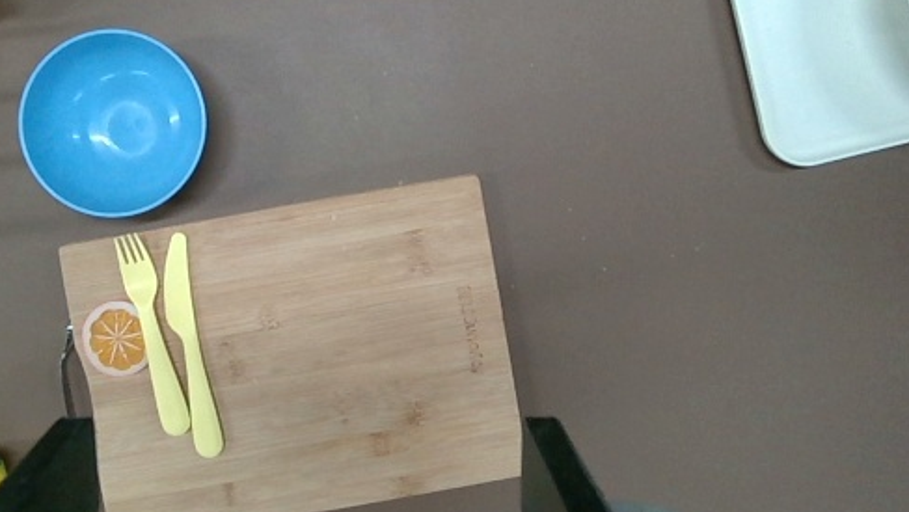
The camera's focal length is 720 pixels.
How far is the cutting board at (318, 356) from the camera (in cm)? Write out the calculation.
Real size ≈ 32.5 cm
Endpoints: (89, 395), (504, 325)
Apparent size = √((504 - 89)² + (395 - 325)²) = 421 px
Depth = focal length · real size / apparent size = 720 · 32.5 / 421 = 55.6 cm
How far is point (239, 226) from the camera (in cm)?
55.6
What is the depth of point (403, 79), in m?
0.570
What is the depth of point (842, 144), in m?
0.569
